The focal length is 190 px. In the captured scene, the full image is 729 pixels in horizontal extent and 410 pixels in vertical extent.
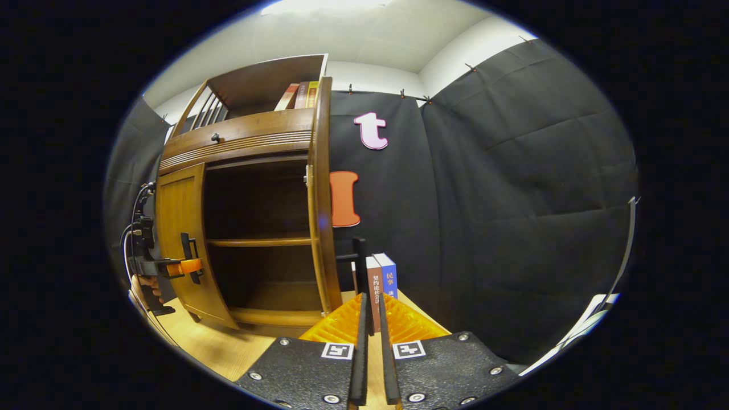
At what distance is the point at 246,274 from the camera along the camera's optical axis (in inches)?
26.93

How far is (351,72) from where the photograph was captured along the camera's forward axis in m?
1.643

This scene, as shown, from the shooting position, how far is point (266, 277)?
697 millimetres

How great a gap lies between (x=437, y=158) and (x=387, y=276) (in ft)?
2.883

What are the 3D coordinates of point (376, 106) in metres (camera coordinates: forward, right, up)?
(1.047, 0.063, 0.781)

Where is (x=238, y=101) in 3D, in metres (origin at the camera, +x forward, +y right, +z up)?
(0.635, -0.698, 0.666)

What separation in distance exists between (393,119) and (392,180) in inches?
19.32

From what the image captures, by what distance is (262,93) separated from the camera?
640mm

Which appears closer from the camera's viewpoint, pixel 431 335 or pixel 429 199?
pixel 431 335

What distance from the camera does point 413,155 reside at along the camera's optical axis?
3.365 ft

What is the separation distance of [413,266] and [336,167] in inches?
29.62

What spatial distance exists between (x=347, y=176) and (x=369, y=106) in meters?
0.591

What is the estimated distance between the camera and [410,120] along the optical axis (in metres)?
1.065

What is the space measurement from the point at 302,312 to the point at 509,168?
0.975m

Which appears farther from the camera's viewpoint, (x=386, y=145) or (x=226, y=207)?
(x=386, y=145)

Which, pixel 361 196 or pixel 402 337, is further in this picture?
pixel 361 196

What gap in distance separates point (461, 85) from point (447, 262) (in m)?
1.185

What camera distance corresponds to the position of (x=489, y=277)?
0.627 meters

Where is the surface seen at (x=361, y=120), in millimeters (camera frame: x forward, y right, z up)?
(1009, -34, 620)

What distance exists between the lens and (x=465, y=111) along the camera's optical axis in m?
0.757

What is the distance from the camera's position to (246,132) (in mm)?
361

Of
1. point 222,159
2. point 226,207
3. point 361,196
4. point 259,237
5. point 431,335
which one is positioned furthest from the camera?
point 361,196

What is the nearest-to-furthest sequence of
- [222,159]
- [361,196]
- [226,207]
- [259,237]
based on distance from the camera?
[222,159], [259,237], [226,207], [361,196]
